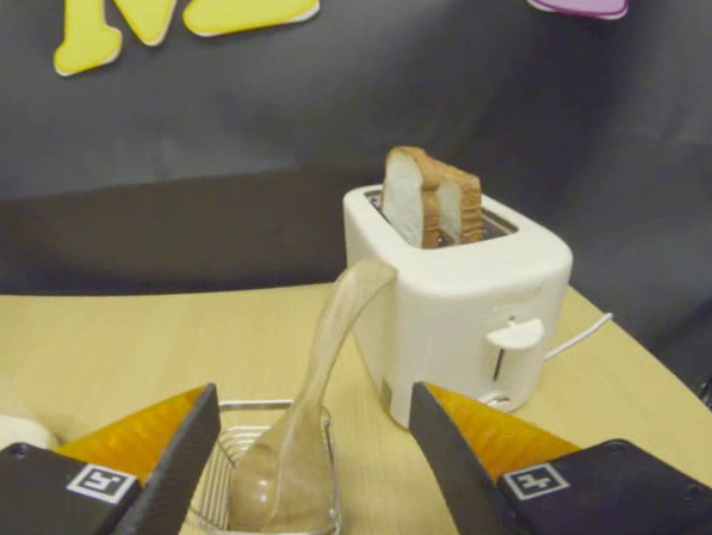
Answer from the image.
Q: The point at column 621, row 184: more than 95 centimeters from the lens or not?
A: no
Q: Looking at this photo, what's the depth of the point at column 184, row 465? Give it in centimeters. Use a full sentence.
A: The range from the camera to the point at column 184, row 465 is 9.4 centimeters.
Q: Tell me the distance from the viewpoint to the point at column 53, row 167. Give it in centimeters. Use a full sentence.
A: In this image, the depth of the point at column 53, row 167 is roughly 38.9 centimeters.
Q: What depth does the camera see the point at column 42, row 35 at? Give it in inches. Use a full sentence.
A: The point at column 42, row 35 lies at roughly 11.7 inches from the camera.
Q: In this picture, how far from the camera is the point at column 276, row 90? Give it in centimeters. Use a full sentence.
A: Seen from the camera, the point at column 276, row 90 lies at a depth of 36.4 centimeters.
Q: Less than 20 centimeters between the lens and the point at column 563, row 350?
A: no
